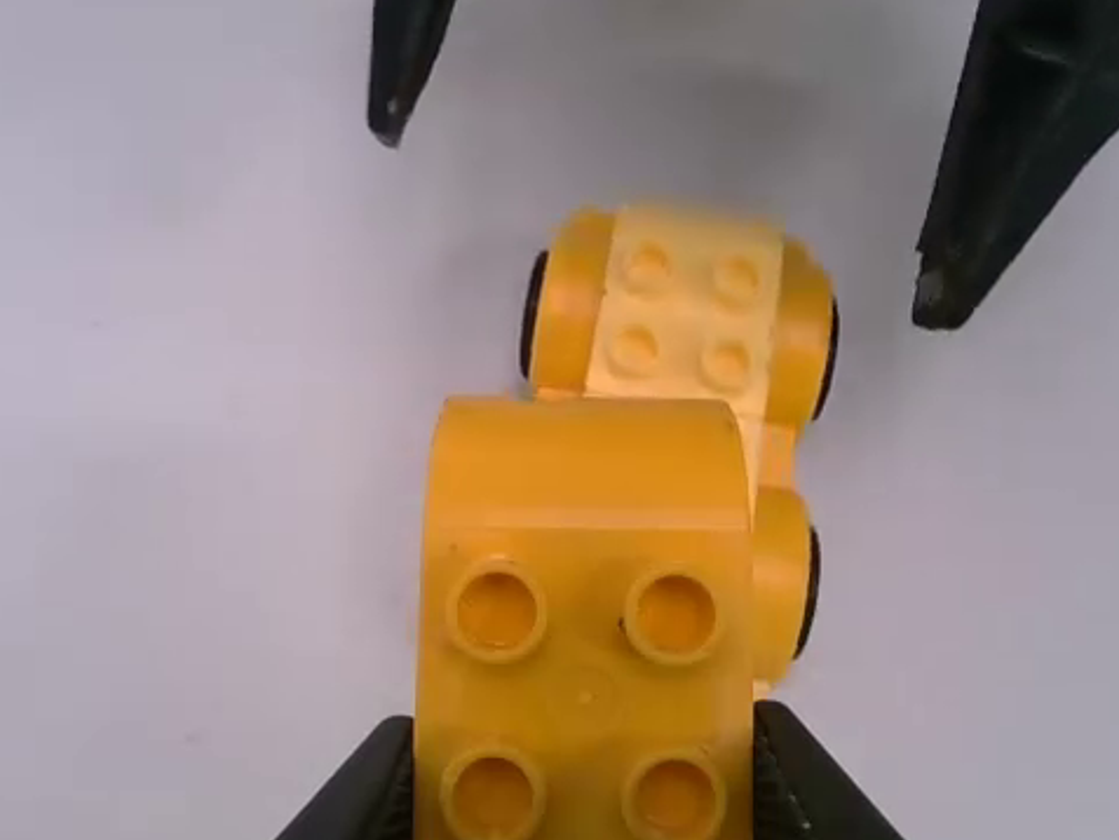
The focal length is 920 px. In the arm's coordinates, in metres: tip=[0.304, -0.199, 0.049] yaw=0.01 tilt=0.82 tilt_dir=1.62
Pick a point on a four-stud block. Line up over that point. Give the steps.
Four-stud block: at (585, 679)
Where the gripper would land: (585, 761)
Offset right in the image ≈ 0.000 m
Offset up in the image ≈ 0.006 m
Image right, in the arm's axes = (cos(yaw), sin(yaw)) = (cos(0.01), sin(0.01)) = (1.000, 0.010)
Image up, in the arm's axes = (-sin(yaw), cos(yaw)) = (-0.010, 1.000)
Move = offset right * image right + offset up * image up = 0.000 * (1.000, 0.010) + 0.006 * (-0.010, 1.000) = (0.000, 0.006) m
Target = tip + move = (0.304, -0.199) + (0.000, 0.006) = (0.304, -0.193) m
Length of the move = sqrt(0.000^2 + 0.006^2) = 0.006 m
Lined up already (within 0.02 m)? 0.006 < 0.02, so yes
